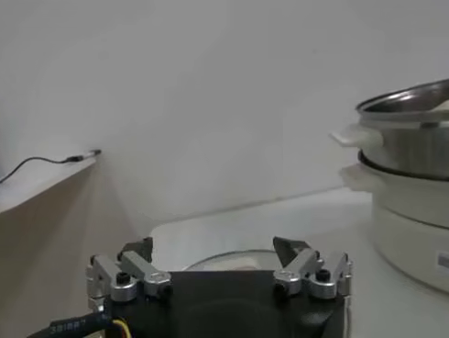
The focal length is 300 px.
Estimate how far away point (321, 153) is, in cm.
71.0
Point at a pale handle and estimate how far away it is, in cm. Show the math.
Pixel: (358, 136)
Endpoints: (330, 133), (382, 138)
Apparent size = √((382 - 330)² + (138 - 133)²) = 52 px
Real size ≈ 7.0 cm
Depth = focal length · real size / apparent size = 300 · 7.0 / 52 = 40.4 cm
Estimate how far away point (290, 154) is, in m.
0.716
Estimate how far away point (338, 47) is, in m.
0.653
